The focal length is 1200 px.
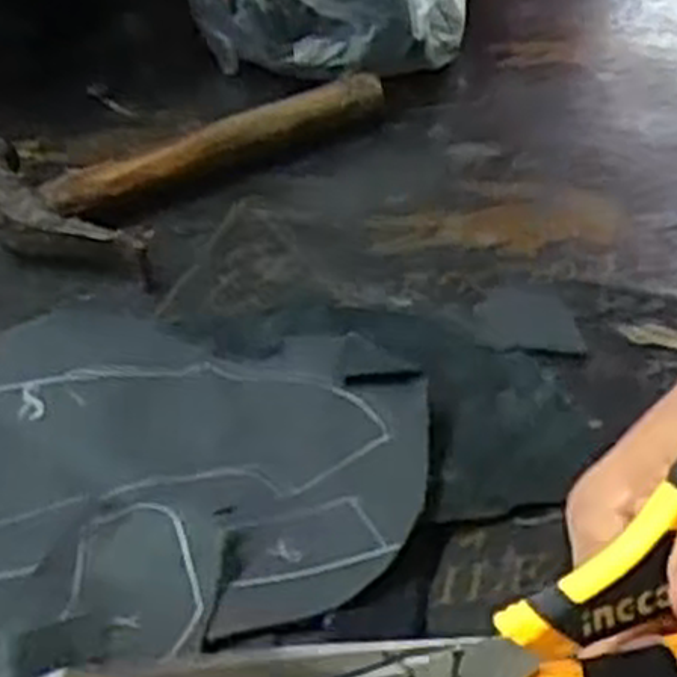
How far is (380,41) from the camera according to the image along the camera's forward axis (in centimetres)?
58.4

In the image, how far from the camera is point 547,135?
1.857 ft

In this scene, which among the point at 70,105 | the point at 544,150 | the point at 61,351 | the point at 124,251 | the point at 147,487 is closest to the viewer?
the point at 147,487

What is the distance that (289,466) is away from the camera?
15.69 inches

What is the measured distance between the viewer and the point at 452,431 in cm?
41.7

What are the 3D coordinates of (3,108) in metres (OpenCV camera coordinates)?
(-0.167, -0.116, 0.618)

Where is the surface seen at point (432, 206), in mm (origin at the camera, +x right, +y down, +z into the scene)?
(42, -59, 532)

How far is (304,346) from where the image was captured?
436 millimetres

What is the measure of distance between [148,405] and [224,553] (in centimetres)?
7.6

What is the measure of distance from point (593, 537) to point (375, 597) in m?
0.079

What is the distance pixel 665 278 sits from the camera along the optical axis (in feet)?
1.566

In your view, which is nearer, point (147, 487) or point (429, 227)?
point (147, 487)

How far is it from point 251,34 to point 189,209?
0.113 metres

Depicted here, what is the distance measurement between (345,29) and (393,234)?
128 mm

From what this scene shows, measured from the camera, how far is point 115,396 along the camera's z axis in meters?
0.420

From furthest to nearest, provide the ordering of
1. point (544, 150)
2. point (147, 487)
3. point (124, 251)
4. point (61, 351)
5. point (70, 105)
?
point (70, 105) → point (544, 150) → point (124, 251) → point (61, 351) → point (147, 487)

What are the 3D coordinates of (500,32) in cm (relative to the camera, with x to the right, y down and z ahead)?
(8.9, -16.7, 64.8)

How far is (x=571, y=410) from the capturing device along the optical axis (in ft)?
1.401

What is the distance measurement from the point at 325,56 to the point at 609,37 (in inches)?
6.29

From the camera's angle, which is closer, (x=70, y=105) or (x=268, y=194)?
(x=268, y=194)

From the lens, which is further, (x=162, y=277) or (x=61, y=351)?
(x=162, y=277)

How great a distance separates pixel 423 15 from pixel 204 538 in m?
0.317

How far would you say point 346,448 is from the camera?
0.404 m
